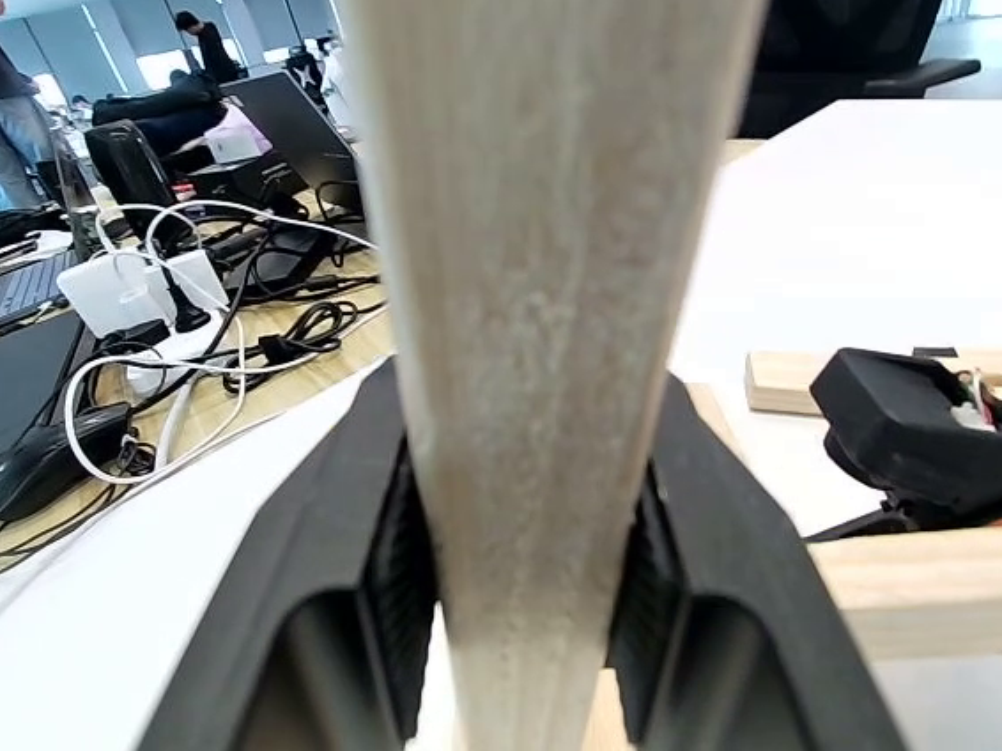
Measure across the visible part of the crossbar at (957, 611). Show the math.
Real span ~ 2.5 cm
Opposite edges: (951, 532), (961, 656)
Apparent span = sqrt((961 - 951)**2 + (656 - 532)**2) = 124 px
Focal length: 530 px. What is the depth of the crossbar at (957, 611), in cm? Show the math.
Distance = focal length * real span / apparent span = 530 * 2.5 / 124 = 10.7 cm
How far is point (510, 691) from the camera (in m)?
0.076
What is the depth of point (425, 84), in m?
0.041
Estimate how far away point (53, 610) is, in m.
0.293
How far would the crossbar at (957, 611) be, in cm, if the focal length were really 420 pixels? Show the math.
Distance = focal length * real span / apparent span = 420 * 2.5 / 124 = 8.5 cm
